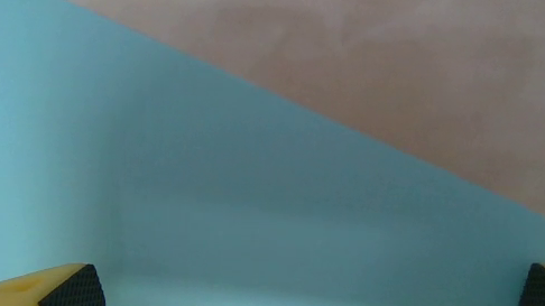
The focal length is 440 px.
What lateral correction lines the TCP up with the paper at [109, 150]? Left: 0.047 meters.
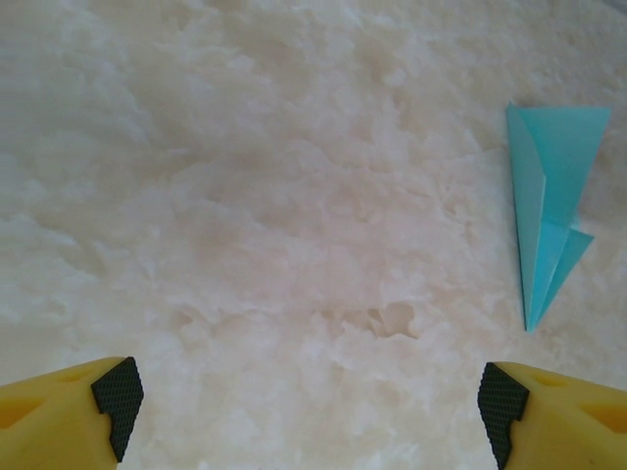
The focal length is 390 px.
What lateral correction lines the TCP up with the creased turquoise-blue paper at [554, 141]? Right: 0.214 meters.
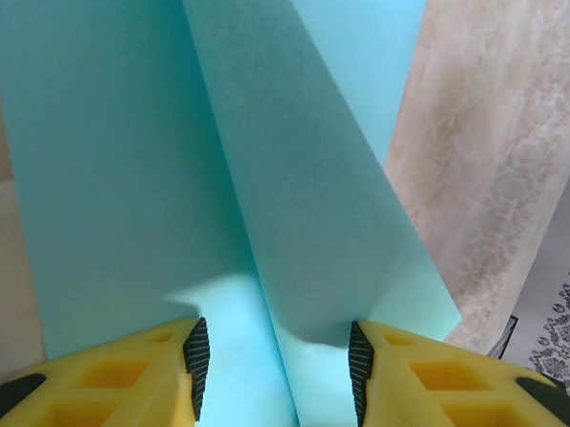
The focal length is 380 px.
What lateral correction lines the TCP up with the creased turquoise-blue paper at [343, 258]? Right: 0.015 meters.
